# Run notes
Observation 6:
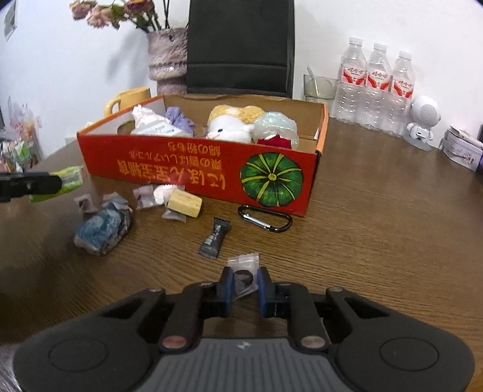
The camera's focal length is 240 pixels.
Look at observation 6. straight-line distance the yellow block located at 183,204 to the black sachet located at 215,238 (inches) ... 2.0
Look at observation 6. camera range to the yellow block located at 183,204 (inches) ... 8.9
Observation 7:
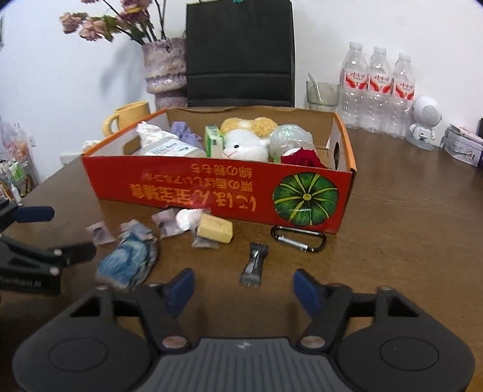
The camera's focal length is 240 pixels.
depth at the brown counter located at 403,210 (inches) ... 9.9
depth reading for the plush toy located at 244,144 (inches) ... 12.2
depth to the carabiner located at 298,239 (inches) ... 8.7
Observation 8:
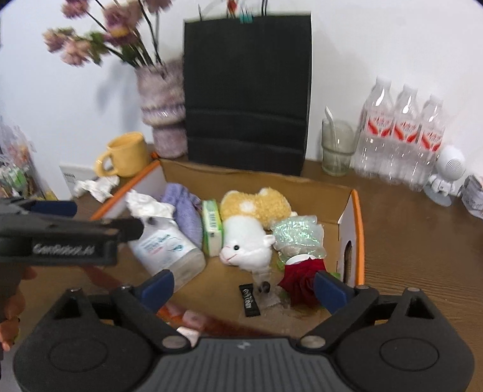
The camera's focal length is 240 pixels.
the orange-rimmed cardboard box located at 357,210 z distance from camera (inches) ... 10.7
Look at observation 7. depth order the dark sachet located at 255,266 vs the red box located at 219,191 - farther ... red box
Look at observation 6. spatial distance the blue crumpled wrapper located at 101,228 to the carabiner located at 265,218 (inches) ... 6.3
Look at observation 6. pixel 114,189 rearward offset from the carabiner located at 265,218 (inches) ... 2.0
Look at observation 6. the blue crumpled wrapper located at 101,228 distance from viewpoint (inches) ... 7.7
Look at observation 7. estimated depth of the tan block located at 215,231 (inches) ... 8.5
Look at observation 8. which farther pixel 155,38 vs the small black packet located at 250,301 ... pixel 155,38
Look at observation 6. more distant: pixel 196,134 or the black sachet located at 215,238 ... pixel 196,134
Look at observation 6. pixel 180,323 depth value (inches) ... 2.4
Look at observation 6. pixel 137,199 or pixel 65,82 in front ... pixel 137,199
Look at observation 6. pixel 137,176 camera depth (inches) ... 11.1
